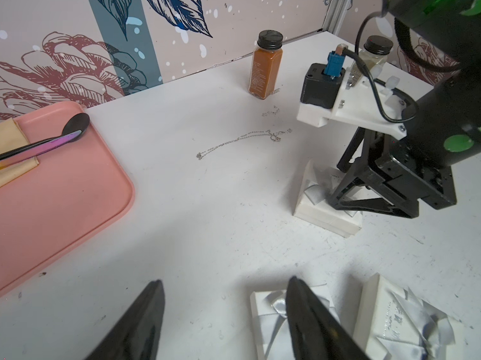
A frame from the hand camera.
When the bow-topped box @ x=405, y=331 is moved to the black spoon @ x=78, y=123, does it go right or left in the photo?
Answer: left
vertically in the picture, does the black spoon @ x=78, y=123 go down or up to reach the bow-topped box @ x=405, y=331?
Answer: down
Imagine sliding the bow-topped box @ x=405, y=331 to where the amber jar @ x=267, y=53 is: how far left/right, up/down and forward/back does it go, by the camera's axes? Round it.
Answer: 8 centimeters left, then 32 centimeters up, then 19 centimeters forward
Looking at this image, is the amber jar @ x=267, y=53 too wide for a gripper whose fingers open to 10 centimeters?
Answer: nope
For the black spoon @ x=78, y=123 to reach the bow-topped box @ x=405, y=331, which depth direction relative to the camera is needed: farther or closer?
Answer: closer
